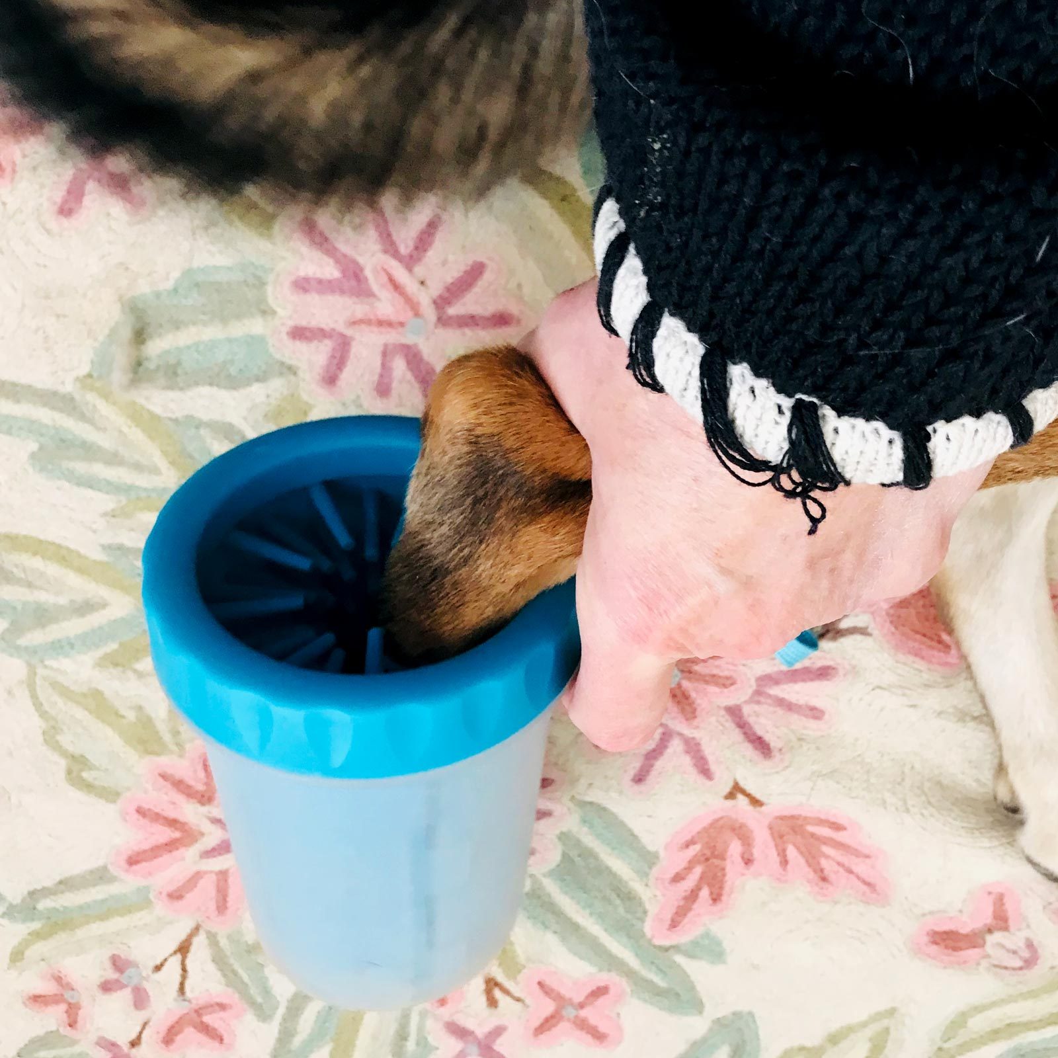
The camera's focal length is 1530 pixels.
Q: Hey, how wide's the blue lid located at <260, 610>? In mm, please.
A: 86mm, roughly.
Q: I'd like to know the distance between the blue lid located at <260, 610> and the blue silicone bristle insert located at <308, 576>. In mm, please.
A: Close to 27mm.
